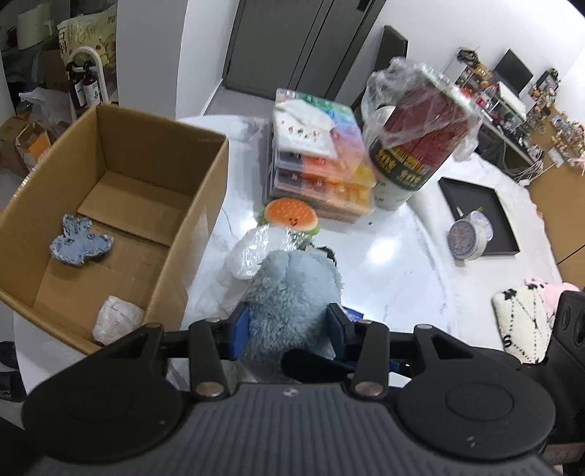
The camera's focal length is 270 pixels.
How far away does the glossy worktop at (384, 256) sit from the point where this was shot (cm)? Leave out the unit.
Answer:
34.9
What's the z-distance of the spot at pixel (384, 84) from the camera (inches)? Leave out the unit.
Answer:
10.9
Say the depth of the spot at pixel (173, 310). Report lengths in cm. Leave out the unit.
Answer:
18.1
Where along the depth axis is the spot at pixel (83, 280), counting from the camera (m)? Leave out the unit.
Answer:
0.206
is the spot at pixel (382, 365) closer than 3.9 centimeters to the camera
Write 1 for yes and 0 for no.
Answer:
0
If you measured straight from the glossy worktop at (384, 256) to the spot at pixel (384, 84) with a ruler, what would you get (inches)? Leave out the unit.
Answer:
8.9
